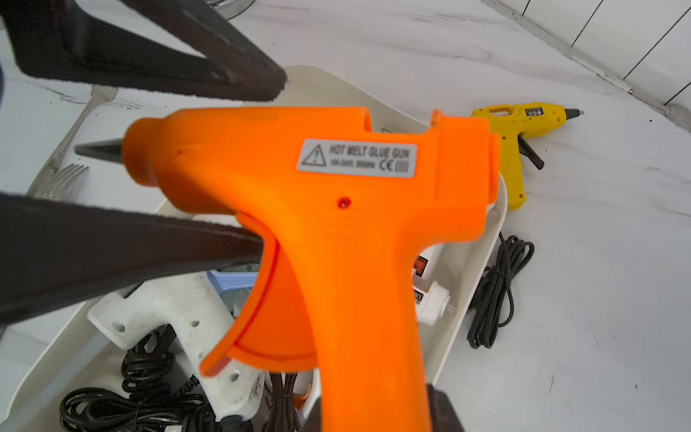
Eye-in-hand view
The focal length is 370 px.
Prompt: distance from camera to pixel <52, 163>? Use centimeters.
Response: 42.2

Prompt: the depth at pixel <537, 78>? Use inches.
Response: 17.1

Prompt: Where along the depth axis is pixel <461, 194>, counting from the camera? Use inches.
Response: 2.9

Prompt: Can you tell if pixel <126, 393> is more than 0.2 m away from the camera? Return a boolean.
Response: True

